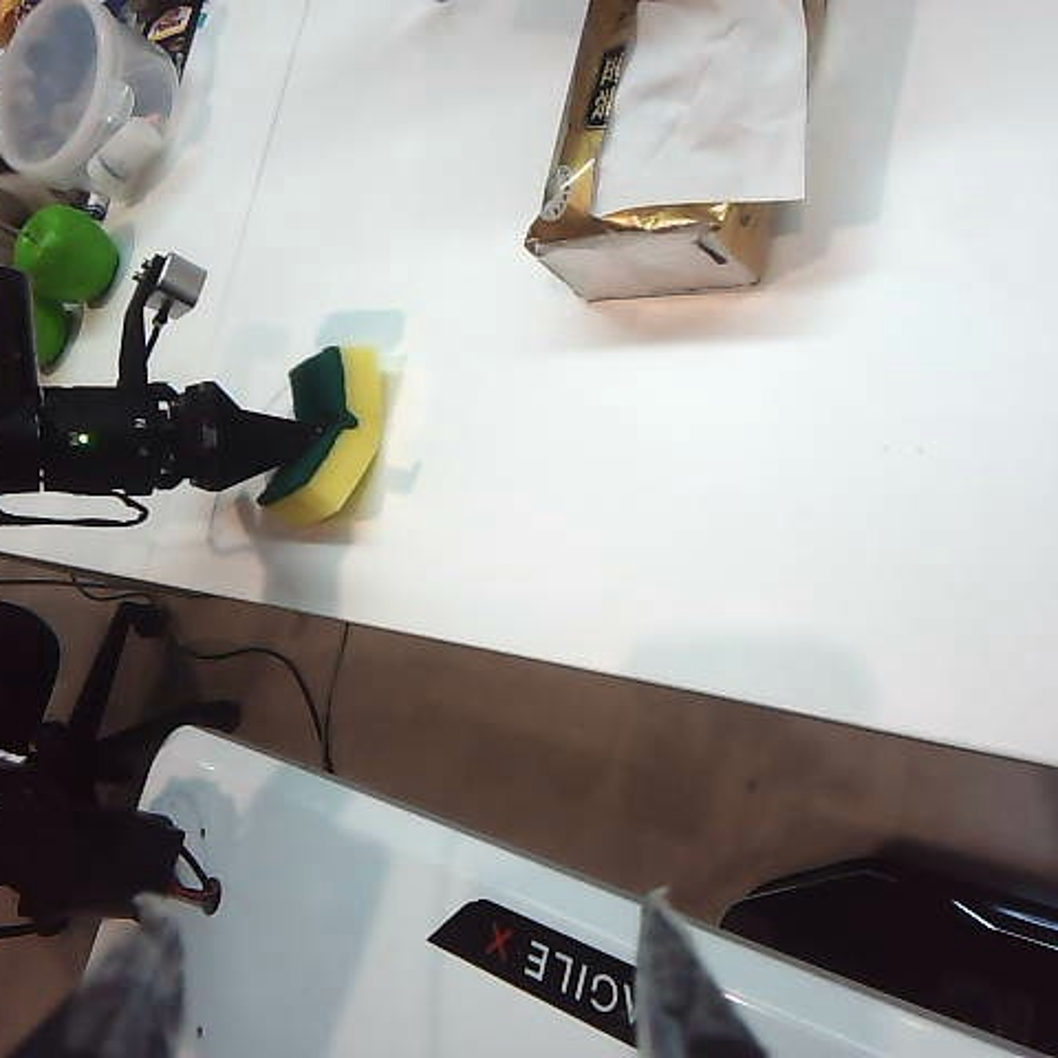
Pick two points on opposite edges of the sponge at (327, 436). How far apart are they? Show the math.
Real size ≈ 10.6 cm
Endpoints: (306, 522), (350, 347)
Size in the image = √((350 − 306)² + (522 − 347)²) = 180 px
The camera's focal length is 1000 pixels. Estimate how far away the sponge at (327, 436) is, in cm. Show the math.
Distance from the camera = focal length × real size ÷ size in the image = 1000 × 10.6 ÷ 180 = 58.9 cm
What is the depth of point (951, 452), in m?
0.361
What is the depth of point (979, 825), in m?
1.056
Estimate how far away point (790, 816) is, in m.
1.185
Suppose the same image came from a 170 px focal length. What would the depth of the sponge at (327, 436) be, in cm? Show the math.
Distance from the camera = focal length × real size ÷ size in the image = 170 × 10.6 ÷ 180 = 10.0 cm
